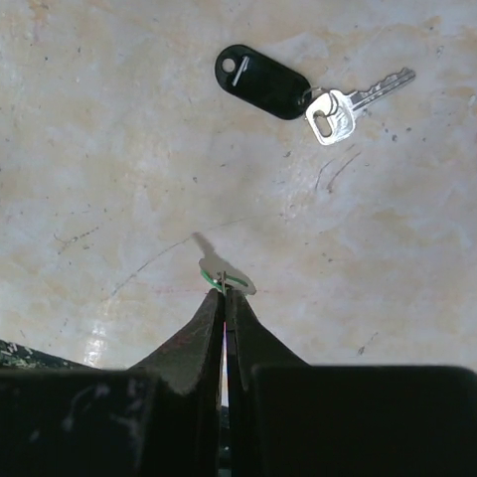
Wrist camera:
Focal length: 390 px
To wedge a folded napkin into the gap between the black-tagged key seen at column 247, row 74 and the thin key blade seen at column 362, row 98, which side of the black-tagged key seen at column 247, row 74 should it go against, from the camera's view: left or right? right
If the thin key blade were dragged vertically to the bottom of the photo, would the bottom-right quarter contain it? yes
